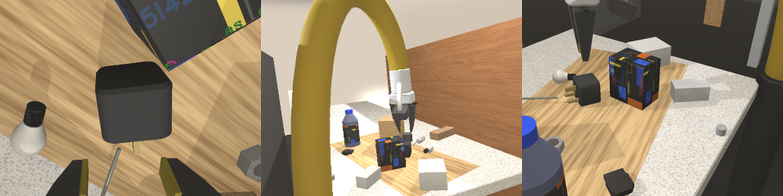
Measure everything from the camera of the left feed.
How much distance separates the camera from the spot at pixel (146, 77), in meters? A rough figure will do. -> I'd say 0.12 m.
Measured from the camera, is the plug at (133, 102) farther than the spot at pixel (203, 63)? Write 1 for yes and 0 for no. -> 0
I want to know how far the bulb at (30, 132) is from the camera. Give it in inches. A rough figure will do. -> Close to 6 in.
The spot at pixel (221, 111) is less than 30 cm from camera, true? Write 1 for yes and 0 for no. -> 1
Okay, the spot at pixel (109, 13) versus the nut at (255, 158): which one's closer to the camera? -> The spot at pixel (109, 13), it seems.
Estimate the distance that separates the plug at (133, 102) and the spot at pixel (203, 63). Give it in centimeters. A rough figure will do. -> That's roughly 7 cm.
